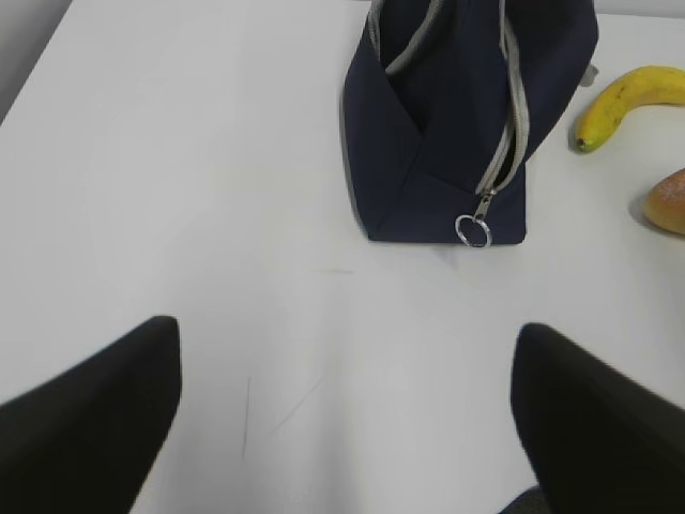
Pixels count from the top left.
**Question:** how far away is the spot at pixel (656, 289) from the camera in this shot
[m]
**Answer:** Roughly 0.40 m.

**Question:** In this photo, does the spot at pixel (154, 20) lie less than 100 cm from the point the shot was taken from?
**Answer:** Yes.

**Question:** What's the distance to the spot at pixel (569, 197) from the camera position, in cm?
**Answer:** Roughly 45 cm from the viewpoint.

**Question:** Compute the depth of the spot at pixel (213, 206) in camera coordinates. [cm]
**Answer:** I'd estimate 43 cm.

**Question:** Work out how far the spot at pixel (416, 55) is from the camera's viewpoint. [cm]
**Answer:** That's 37 cm.

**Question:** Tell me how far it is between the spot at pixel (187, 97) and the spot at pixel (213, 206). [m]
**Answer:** Roughly 0.13 m in a straight line.

